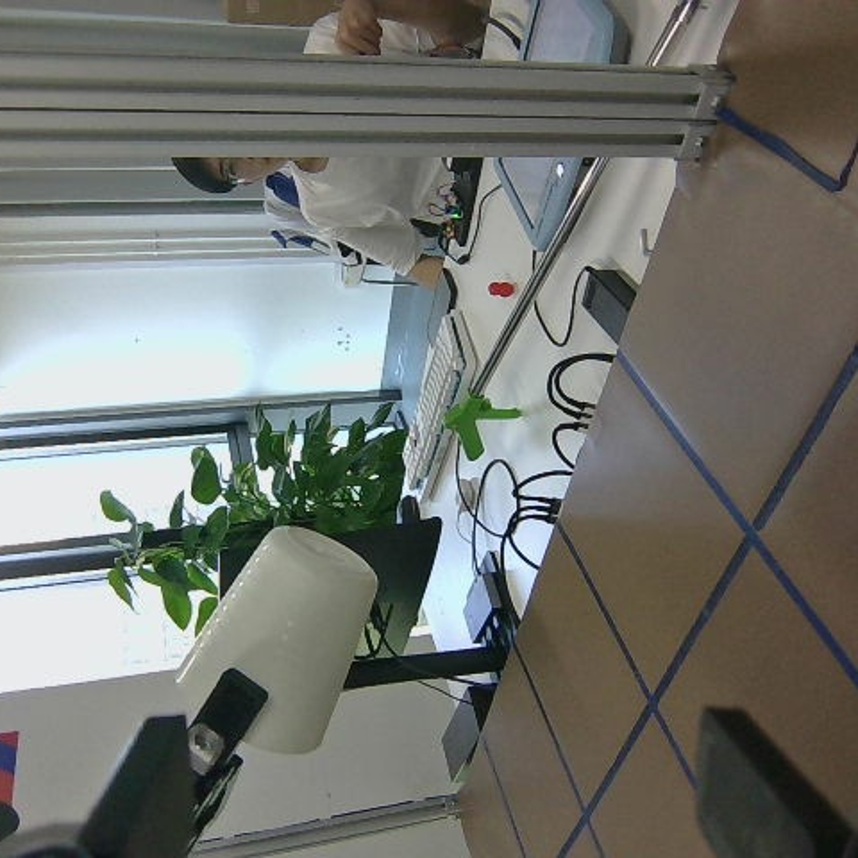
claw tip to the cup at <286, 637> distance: 21 centimetres.
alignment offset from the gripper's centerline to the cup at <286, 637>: 5 centimetres to the left / 5 centimetres down.
